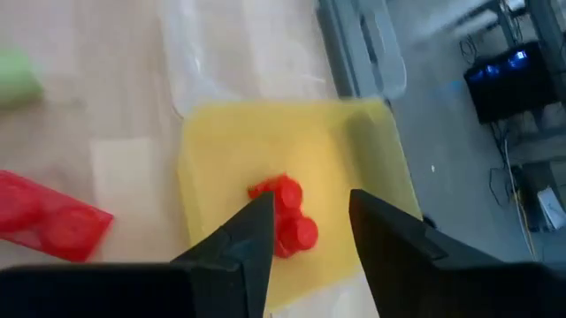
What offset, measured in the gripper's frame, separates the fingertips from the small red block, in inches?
0.4 inches to the left, then 2.9 inches down, then 3.9 inches forward
